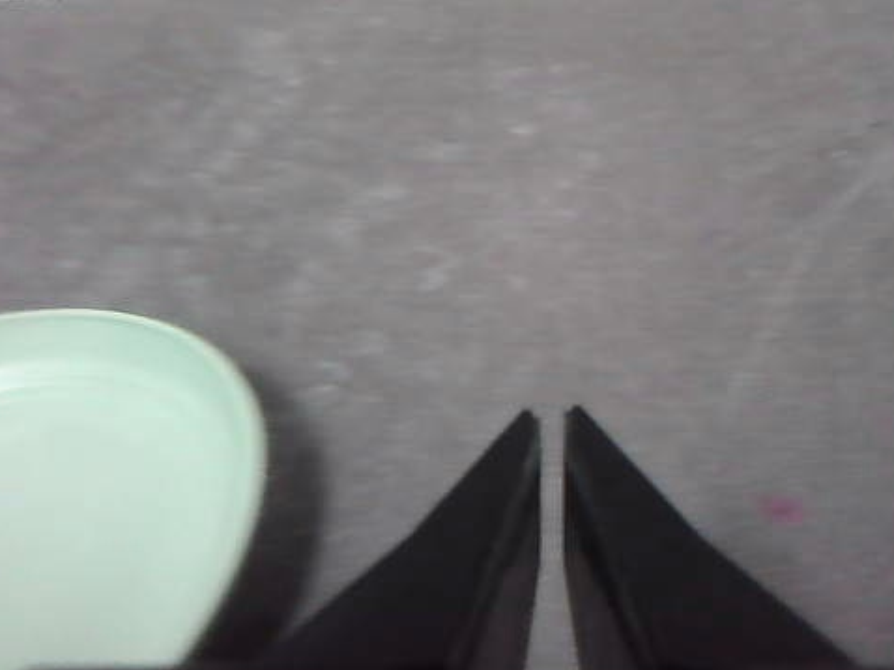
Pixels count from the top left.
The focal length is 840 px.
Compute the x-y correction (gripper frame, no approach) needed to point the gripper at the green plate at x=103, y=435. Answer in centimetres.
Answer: 15.0 centimeters left; 9.4 centimeters down.
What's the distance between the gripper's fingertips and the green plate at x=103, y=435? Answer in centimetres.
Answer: 22.5 centimeters.
